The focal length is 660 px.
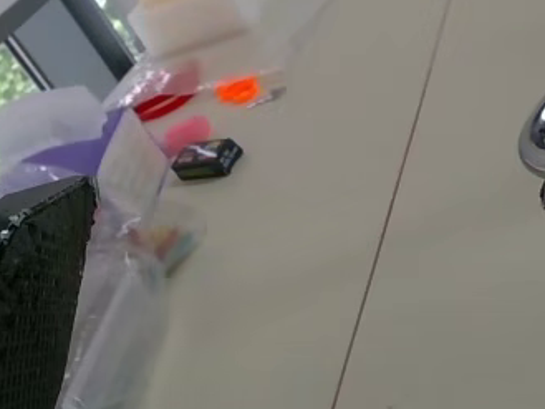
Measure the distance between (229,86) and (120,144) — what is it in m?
0.153

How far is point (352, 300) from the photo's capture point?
1.054ft

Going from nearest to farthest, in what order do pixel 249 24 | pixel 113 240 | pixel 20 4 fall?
pixel 113 240 → pixel 249 24 → pixel 20 4

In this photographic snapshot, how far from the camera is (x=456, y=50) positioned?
44.5 centimetres

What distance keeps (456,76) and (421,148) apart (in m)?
0.070

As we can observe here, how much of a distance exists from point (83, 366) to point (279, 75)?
308mm

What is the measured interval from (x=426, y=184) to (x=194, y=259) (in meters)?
0.147

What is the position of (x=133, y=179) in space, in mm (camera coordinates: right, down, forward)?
(-97, -18, 454)

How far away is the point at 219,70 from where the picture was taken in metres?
0.612

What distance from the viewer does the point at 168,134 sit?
548 millimetres

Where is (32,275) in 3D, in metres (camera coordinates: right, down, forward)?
(-0.028, 0.008, 0.076)

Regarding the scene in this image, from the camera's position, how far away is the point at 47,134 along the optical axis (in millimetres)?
445

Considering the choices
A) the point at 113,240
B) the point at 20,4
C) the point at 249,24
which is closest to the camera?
the point at 113,240

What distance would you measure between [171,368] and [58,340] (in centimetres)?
27.2

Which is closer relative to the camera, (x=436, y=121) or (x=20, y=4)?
(x=436, y=121)

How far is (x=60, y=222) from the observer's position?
87 mm

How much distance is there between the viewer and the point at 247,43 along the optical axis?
63.0 centimetres

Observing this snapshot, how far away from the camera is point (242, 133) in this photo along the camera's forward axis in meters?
0.496

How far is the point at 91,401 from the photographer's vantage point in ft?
1.051

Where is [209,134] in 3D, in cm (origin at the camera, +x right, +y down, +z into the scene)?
(-5.0, -5.6, 52.1)

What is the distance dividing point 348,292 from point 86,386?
0.134 metres
